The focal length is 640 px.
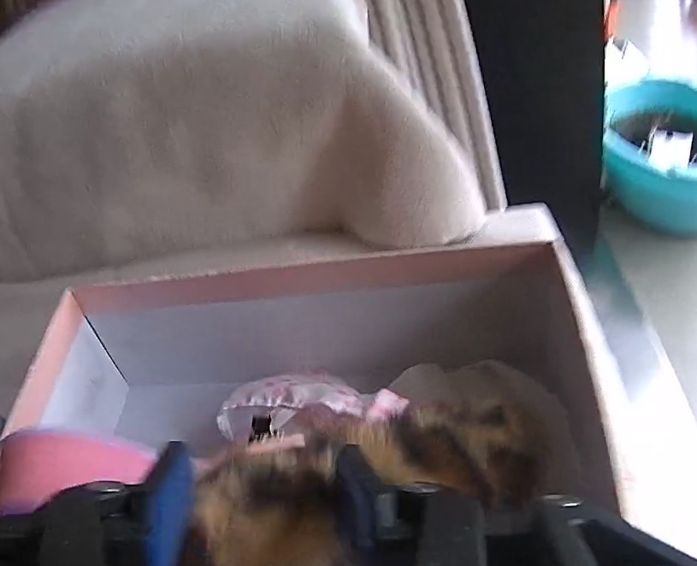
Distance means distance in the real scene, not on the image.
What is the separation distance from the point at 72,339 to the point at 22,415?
0.04m

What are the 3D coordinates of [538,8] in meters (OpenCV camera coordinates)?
(0.272, -0.377, 0.803)

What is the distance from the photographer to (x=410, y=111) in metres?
0.28

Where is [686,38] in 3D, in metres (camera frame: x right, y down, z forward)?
(1.059, -0.745, 1.665)

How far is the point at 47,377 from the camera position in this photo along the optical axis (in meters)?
0.22

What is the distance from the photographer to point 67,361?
0.23 m

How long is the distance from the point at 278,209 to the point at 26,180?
0.446 ft

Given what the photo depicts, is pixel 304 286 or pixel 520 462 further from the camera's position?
pixel 304 286

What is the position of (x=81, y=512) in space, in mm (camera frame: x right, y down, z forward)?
(-36, 32, 79)

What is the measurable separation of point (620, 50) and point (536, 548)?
5.404ft

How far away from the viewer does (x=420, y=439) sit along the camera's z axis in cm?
17.7

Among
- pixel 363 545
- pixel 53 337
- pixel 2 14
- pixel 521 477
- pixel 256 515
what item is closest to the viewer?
pixel 363 545

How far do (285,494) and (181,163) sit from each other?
0.662 ft

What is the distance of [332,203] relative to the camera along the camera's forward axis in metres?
0.32

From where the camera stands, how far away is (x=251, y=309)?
9.73 inches

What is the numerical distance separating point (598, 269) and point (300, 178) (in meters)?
0.88

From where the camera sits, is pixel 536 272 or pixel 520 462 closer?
pixel 520 462

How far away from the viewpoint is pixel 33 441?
163mm

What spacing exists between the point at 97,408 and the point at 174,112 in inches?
5.52

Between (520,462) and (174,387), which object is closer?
(520,462)

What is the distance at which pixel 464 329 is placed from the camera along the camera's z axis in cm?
25.0

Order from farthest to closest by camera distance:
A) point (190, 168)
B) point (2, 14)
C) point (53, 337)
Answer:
point (2, 14)
point (190, 168)
point (53, 337)

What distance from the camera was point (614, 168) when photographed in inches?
40.90
